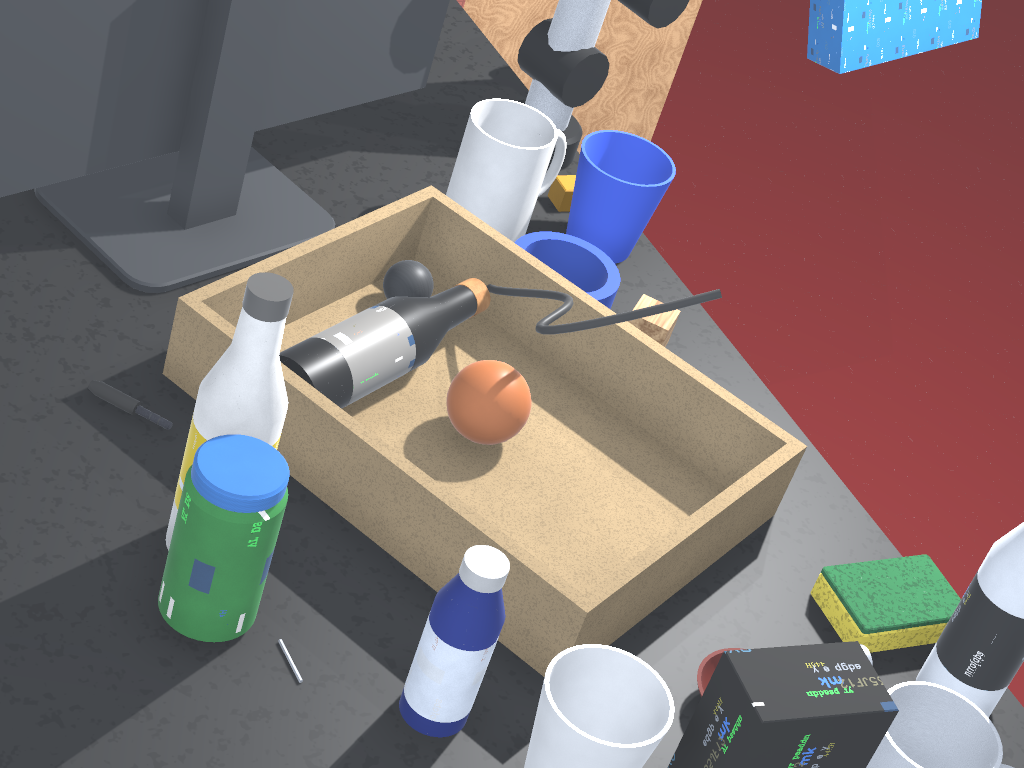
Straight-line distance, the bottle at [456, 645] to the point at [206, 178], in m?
~0.55 meters

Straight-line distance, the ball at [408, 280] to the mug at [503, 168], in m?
~0.15 meters

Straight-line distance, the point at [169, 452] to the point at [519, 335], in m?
~0.35 meters

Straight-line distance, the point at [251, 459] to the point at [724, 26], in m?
~2.79 meters

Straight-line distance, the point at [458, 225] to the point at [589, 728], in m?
~0.53 meters

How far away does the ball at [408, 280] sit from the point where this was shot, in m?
~1.63 meters

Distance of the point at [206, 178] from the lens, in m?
~1.63 meters

